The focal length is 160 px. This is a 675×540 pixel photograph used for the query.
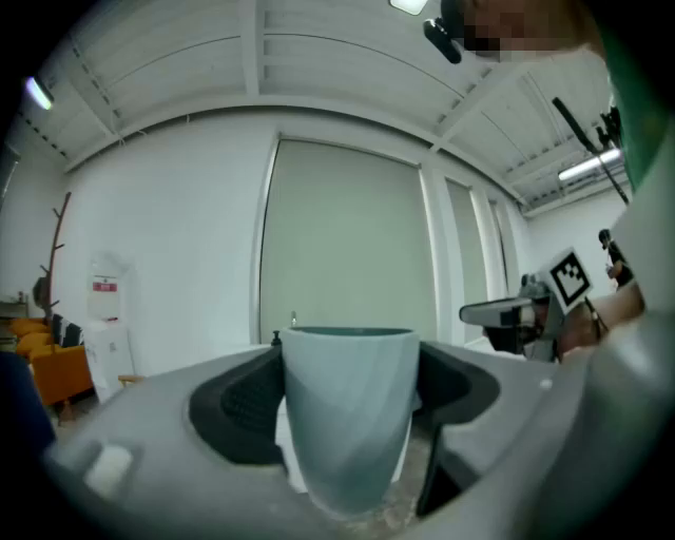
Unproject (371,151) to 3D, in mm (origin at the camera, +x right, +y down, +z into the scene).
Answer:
(340, -1306, 1521)

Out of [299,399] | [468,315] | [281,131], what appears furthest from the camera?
[281,131]

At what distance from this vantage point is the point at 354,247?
4.394 ft

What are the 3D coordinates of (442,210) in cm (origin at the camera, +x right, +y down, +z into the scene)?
(106.5, -61.3, 145.8)

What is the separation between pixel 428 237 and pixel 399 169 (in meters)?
0.869

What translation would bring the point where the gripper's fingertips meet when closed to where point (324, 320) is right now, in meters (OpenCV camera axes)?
(-0.137, 0.344, 1.073)

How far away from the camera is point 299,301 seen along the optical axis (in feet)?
3.798

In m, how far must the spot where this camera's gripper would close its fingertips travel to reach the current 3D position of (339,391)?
0.054

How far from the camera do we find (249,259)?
1.011 meters

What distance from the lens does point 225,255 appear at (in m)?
0.966

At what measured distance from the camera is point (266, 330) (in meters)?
1.053

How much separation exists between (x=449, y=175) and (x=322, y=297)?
2.138m

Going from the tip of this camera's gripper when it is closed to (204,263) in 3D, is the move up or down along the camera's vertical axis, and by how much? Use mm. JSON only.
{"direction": "up", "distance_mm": 91}

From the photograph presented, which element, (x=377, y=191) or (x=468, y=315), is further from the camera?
(x=377, y=191)

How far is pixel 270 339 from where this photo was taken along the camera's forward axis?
3.436 ft

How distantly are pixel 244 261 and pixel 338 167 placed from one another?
122.5 centimetres

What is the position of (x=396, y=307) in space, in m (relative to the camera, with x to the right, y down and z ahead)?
(0.486, 0.346, 1.346)

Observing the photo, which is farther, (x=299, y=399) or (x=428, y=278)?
(x=428, y=278)

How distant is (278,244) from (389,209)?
1087 mm

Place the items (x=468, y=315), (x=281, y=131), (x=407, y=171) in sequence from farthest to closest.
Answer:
(x=407, y=171) → (x=281, y=131) → (x=468, y=315)

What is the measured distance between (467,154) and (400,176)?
106.9cm

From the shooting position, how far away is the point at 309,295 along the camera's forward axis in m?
1.185

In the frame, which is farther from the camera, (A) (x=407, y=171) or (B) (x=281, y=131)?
(A) (x=407, y=171)

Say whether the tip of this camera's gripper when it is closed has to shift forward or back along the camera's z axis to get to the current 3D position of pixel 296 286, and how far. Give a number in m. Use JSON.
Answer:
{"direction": "forward", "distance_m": 1.063}

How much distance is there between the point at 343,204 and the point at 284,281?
84.2 cm

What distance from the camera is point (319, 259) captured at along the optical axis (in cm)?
125.0

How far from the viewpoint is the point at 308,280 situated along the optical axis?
1204 millimetres
